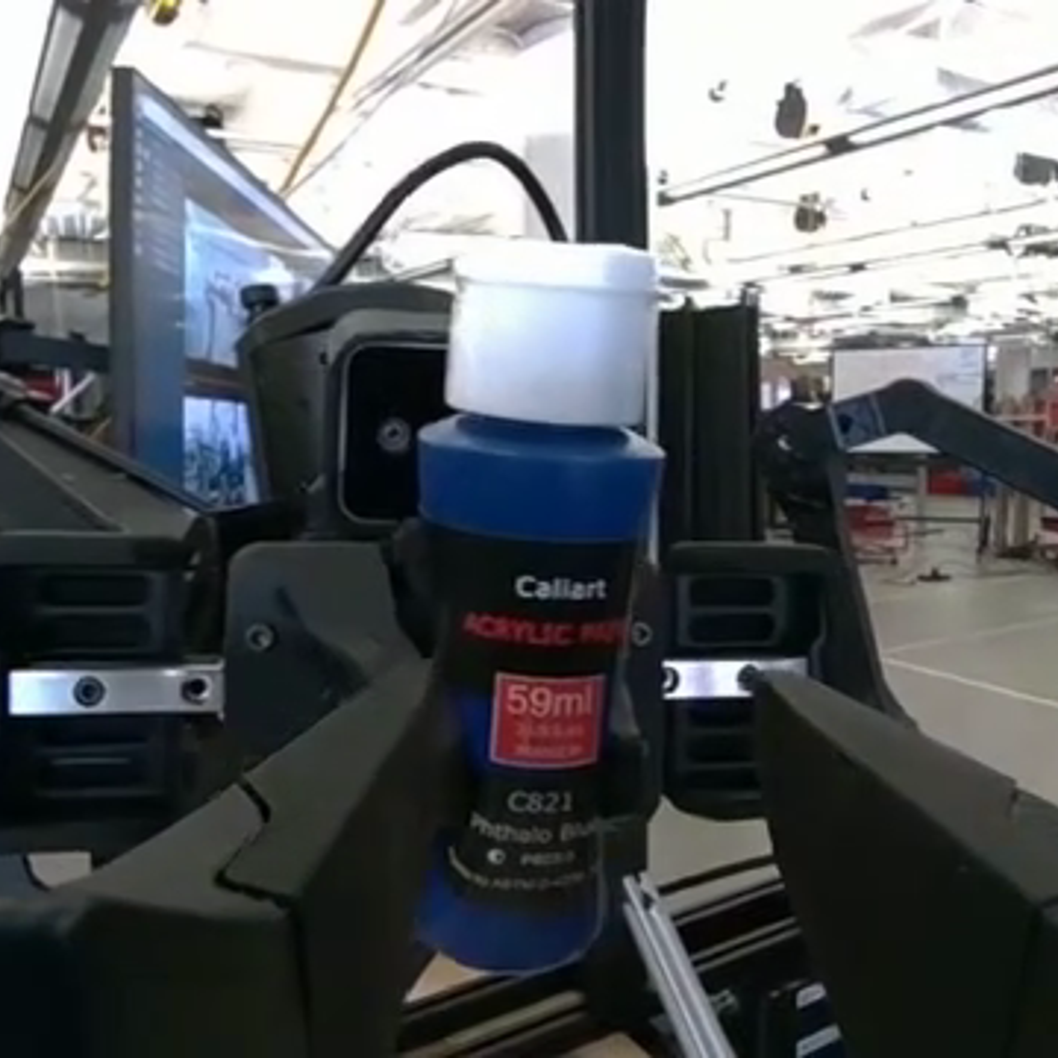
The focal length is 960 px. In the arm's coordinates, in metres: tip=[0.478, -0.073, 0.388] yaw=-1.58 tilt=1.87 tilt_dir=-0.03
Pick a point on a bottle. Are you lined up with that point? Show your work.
Bottle: pixel (539, 471)
Going straight down, the gripper lands at: (599, 703)
Error right in the image ≈ -0.005 m
Error up in the image ≈ 0.003 m
Image right, in the arm's axes = (cos(yaw), sin(yaw)) = (cos(-1.58), sin(-1.58)) = (-0.009, -1.000)
Image up, in the arm's axes = (-sin(yaw), cos(yaw)) = (1.000, -0.009)
Move = error right * image right + error up * image up = -0.005 * (-0.009, -1.000) + 0.003 * (1.000, -0.009) = (0.003, 0.005) m
New position = tip + move = (0.478, -0.073) + (0.003, 0.005) = (0.481, -0.068) m
Length of the move = sqrt(0.003^2 + 0.005^2) = 0.006 m
Lined up (within 0.02 m)? 0.006 < 0.02, so yes
